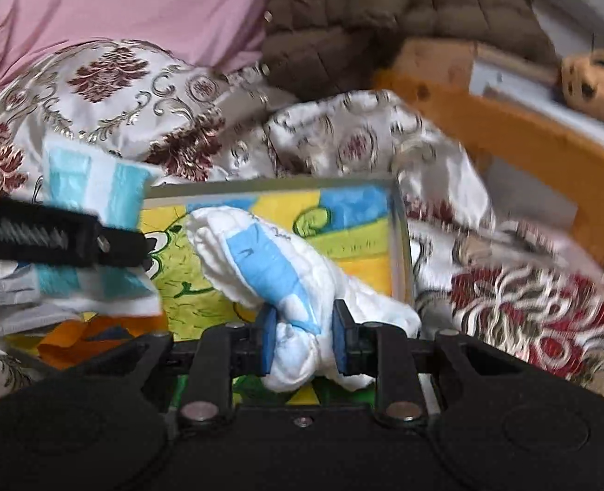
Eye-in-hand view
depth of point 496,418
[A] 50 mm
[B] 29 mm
[A] 50 mm
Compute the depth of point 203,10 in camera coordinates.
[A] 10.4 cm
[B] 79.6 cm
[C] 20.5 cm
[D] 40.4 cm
[B] 79.6 cm
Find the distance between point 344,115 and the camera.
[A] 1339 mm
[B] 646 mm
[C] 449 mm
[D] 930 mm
[C] 449 mm
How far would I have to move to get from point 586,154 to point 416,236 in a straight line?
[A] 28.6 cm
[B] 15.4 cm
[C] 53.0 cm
[B] 15.4 cm
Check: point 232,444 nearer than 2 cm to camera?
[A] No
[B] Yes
[A] No
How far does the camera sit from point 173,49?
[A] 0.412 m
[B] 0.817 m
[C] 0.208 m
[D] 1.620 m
[B] 0.817 m
